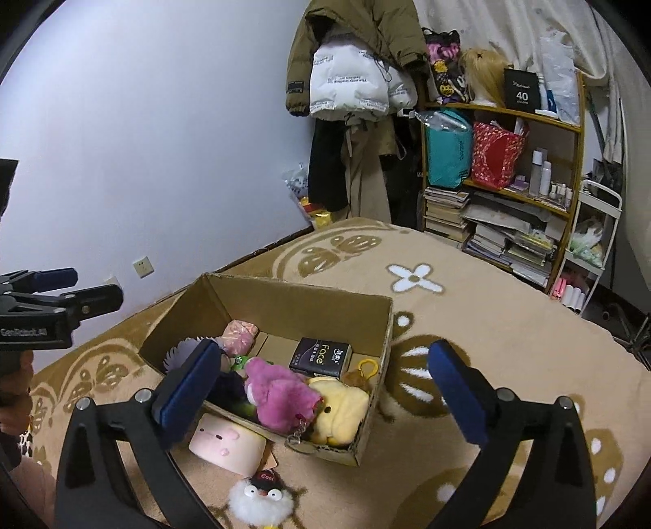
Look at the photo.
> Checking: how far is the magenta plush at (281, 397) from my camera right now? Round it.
Approx. 18 centimeters
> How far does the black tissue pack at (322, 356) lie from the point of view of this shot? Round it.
Approx. 28 centimeters
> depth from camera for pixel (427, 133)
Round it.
Approx. 84 centimeters
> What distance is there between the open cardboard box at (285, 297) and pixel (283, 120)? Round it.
Approx. 117 centimeters
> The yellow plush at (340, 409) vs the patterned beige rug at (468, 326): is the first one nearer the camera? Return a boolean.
True
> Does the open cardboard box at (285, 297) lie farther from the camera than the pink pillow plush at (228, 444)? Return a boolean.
True
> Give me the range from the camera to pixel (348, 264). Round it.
Approx. 47 centimeters
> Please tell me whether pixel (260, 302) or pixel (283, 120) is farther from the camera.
Pixel (283, 120)
